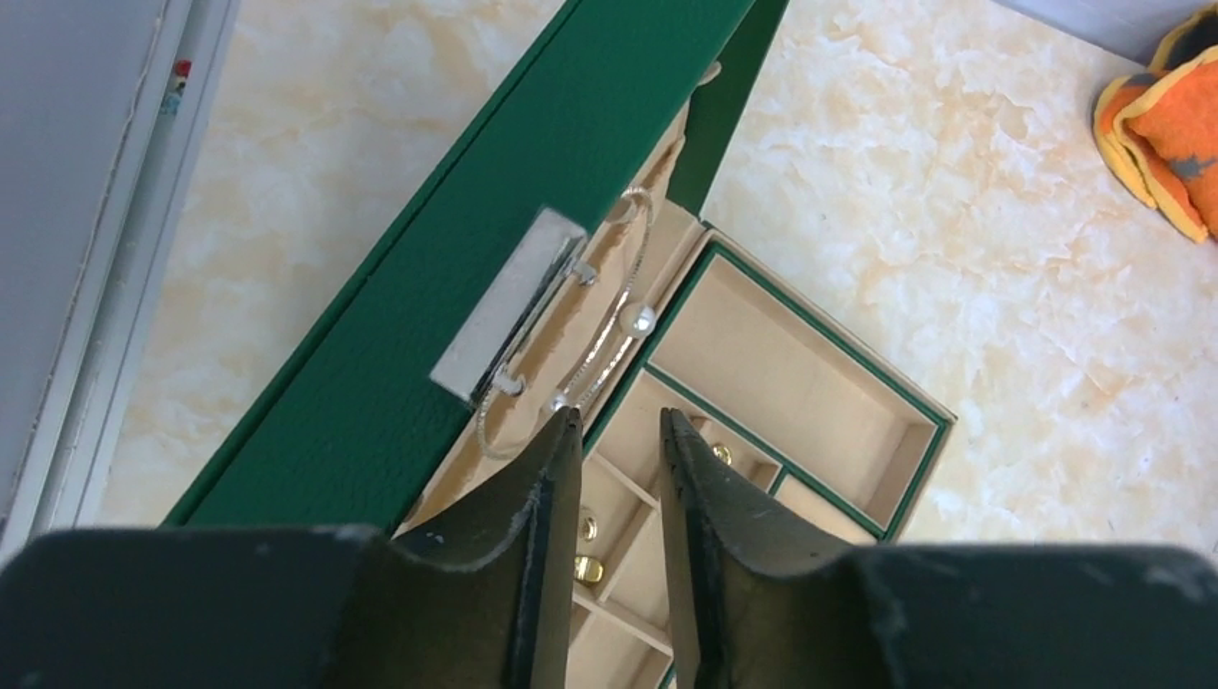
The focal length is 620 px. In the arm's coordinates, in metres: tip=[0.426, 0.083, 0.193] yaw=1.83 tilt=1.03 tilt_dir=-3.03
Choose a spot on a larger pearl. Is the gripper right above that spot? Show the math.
Larger pearl: pixel (637, 319)
Spot straight below the gripper: (537, 430)
Gap right in the picture ≈ 0.034 m
Gap up in the picture ≈ 0.046 m
Picture right, in the arm's axes = (cos(yaw), sin(yaw)) = (cos(1.83), sin(1.83)) = (-0.256, 0.967)
Picture up, in the arm's axes = (-sin(yaw), cos(yaw)) = (-0.967, -0.256)
Move = gap right * picture right + gap up * picture up = 0.034 * (-0.256, 0.967) + 0.046 * (-0.967, -0.256) = (-0.053, 0.021) m
New position = tip + move = (0.426, 0.083) + (-0.053, 0.021) = (0.373, 0.104) m
Length of the move = sqrt((-0.053)^2 + 0.021^2) = 0.057 m
Lined up (within 0.02 m)? 0.057 >= 0.02, so no
